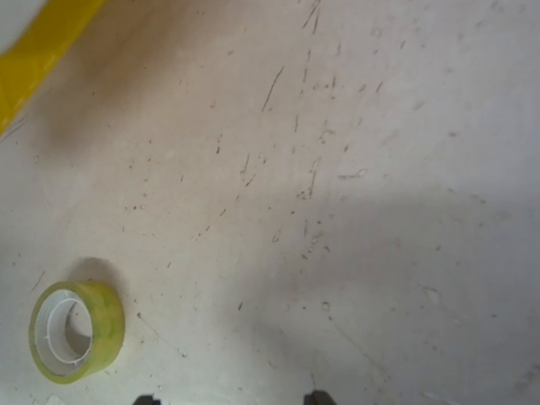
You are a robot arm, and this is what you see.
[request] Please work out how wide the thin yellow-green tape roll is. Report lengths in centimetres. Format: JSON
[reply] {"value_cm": 4.6}
